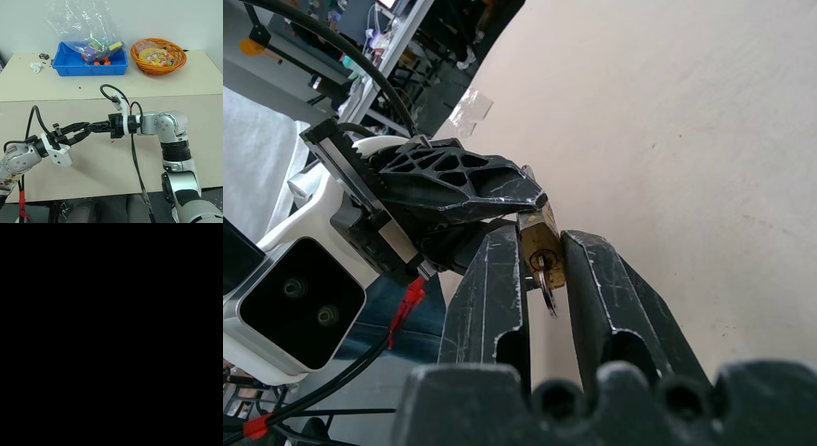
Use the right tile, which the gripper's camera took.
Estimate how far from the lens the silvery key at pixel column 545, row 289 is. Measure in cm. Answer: About 10.8 cm.
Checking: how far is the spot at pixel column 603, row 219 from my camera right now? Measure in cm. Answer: The depth is 23.1 cm.
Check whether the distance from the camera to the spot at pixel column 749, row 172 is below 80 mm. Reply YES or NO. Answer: NO.
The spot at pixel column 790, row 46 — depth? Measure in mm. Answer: Maybe 185 mm.
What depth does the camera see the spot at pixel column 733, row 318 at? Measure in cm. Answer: Its depth is about 15.2 cm.
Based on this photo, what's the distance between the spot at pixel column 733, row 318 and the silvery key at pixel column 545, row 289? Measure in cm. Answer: My estimate is 9.6 cm.
